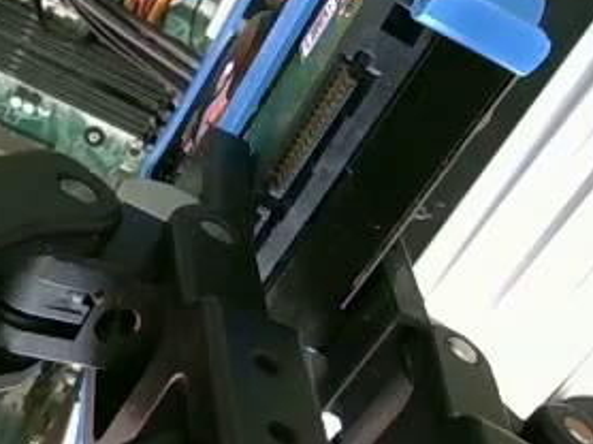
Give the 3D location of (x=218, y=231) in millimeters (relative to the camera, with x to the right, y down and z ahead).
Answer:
(-11, 1, 118)

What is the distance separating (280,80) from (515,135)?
13.96 inches

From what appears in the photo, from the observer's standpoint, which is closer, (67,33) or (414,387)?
(414,387)

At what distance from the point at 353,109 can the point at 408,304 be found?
1.25 inches

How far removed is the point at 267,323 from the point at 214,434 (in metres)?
0.02

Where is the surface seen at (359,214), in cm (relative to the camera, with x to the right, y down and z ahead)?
(1.0, -0.1, 13.8)

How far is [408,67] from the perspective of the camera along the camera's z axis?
0.13 meters

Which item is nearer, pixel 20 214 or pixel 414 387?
pixel 20 214

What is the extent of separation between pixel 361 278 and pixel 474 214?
0.37m

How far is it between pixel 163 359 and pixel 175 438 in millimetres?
18

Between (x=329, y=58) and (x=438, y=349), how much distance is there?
0.158 ft

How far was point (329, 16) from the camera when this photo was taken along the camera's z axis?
139 mm

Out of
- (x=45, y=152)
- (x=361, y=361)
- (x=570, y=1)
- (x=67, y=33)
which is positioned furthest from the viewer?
(x=67, y=33)

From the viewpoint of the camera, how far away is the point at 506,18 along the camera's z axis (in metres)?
0.12

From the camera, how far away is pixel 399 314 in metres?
0.13

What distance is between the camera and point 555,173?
0.49 meters

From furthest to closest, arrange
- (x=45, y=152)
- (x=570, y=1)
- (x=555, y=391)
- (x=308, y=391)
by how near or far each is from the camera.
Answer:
1. (x=555, y=391)
2. (x=570, y=1)
3. (x=45, y=152)
4. (x=308, y=391)

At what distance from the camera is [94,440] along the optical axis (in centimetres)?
10.7

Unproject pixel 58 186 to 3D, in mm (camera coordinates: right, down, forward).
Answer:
(-31, -4, 107)

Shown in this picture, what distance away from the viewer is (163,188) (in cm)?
13.2

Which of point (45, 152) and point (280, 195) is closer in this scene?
point (45, 152)

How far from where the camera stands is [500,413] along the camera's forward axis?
4.52 inches

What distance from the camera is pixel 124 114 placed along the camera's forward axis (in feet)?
1.45
